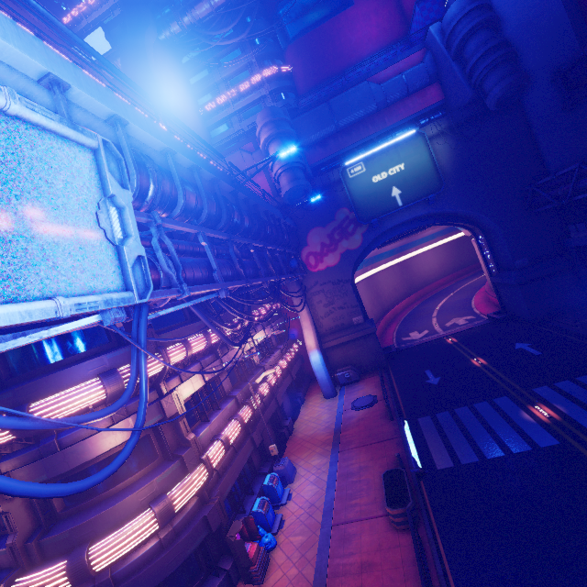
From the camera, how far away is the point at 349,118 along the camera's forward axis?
91.8 ft

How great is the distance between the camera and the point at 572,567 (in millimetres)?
8086

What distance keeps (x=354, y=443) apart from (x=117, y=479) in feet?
40.4

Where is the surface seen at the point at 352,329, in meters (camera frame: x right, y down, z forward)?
(5.62, 3.44, 27.91)

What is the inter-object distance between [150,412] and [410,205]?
25013mm

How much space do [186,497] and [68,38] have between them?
26053 millimetres

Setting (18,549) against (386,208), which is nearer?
(18,549)

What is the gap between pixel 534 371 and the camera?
17891 mm

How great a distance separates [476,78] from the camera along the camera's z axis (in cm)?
2164

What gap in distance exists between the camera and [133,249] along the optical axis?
216 inches

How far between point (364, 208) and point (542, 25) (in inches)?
678

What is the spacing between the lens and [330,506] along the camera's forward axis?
1327 centimetres

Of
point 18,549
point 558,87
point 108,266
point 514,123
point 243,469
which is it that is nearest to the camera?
point 108,266

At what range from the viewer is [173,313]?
15.3m

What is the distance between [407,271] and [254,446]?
46.9 meters

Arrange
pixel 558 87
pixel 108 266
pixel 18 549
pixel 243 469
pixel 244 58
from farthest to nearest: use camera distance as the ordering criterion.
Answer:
pixel 244 58 → pixel 558 87 → pixel 243 469 → pixel 18 549 → pixel 108 266

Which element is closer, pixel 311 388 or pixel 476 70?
pixel 476 70

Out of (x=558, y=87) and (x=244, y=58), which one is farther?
(x=244, y=58)

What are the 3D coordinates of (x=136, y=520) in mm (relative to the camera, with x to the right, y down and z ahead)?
(-5062, 7305, 9445)

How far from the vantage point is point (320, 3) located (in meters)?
36.1

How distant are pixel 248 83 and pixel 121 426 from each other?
41.3m

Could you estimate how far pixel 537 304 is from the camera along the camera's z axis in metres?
24.3

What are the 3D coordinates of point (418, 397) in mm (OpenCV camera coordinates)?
(8558, 7116, 20062)
